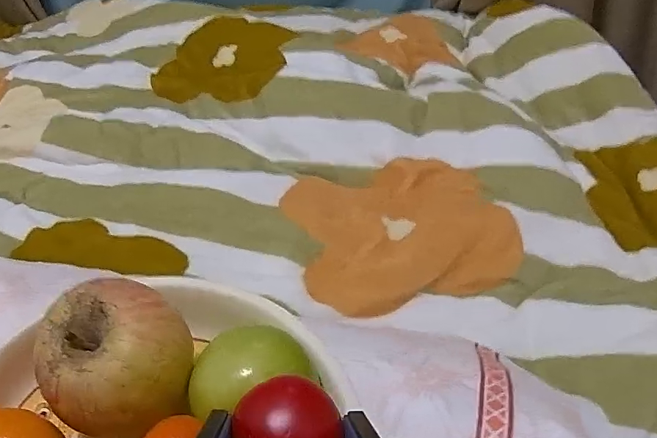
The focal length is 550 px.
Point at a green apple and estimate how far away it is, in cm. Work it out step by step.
Position in the image: (240, 357)
Edge pixels: (188, 388), (298, 342)
Size in pixels = √((298 - 188)² + (388 - 342)²) = 119 px
Physical size ≈ 4.9 cm
Depth = focal length · physical size / size in pixels = 550 · 4.9 / 119 = 22.6 cm
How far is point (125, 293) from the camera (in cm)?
22.5
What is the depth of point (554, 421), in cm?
23.8
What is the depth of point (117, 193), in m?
0.702
